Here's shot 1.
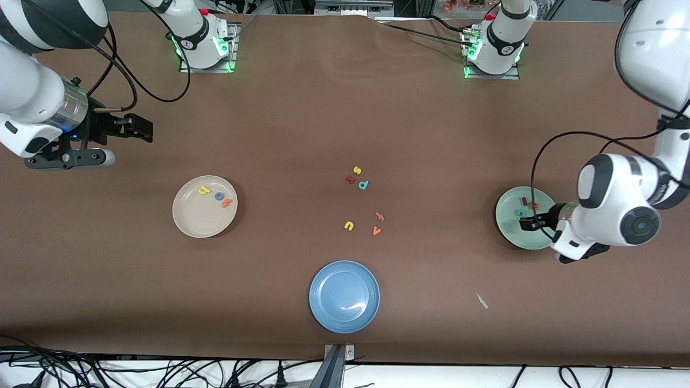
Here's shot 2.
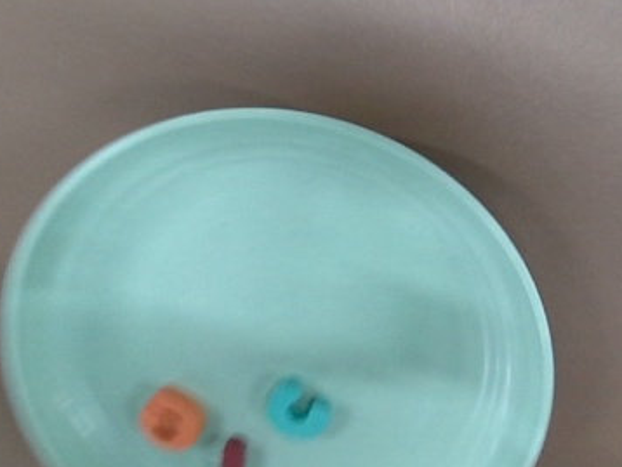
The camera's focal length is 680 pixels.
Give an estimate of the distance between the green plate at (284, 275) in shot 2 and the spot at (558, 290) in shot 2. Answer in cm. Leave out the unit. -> 10.0
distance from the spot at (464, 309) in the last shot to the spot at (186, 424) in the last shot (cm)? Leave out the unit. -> 11.8
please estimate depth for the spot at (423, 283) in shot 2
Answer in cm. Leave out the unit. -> 23.7
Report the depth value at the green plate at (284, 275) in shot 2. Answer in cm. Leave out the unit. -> 24.5
